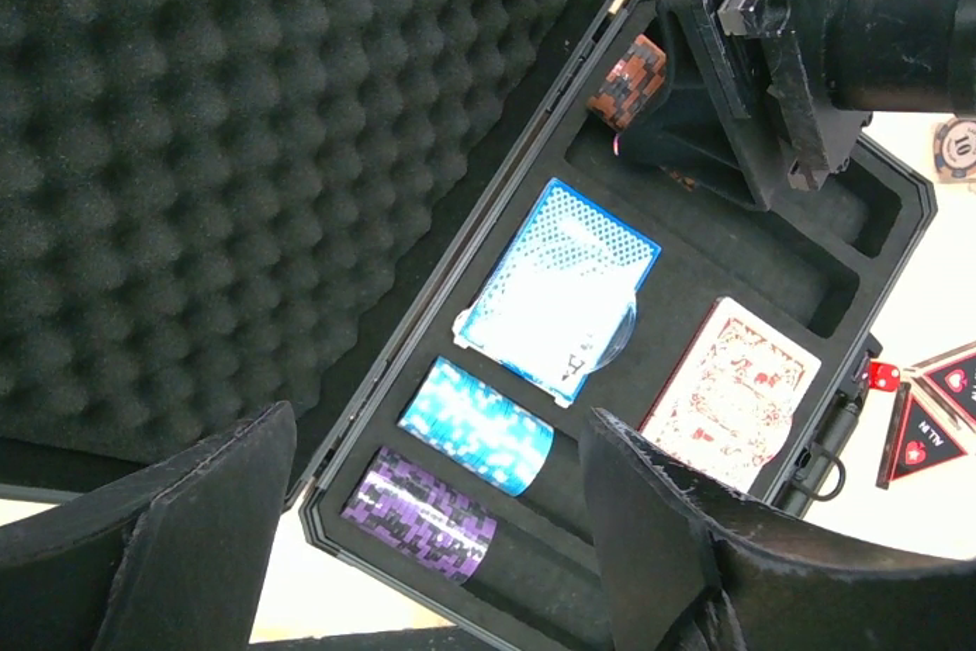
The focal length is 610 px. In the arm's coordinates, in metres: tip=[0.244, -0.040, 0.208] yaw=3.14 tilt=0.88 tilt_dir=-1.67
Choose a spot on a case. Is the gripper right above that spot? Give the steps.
Case: pixel (807, 258)
Spot straight below the gripper: (411, 376)
Gap right in the picture ≈ 0.220 m
Gap up in the picture ≈ 0.064 m
Picture right, in the arm's axes = (cos(yaw), sin(yaw)) = (cos(3.14), sin(3.14)) = (-1.000, 0.002)
Picture up, in the arm's axes = (-sin(yaw), cos(yaw)) = (-0.002, -1.000)
Move = gap right × picture right + gap up × picture up = 0.220 × (-1.000, 0.002) + 0.064 × (-0.002, -1.000) = (-0.220, -0.064) m
Goal = tip + move = (0.244, -0.040) + (-0.220, -0.064) = (0.024, -0.104) m
Distance to move = √((-0.220)² + (-0.064)²) = 0.229 m
Lined up (within 0.02 m)? 0.229 ≥ 0.02, so no
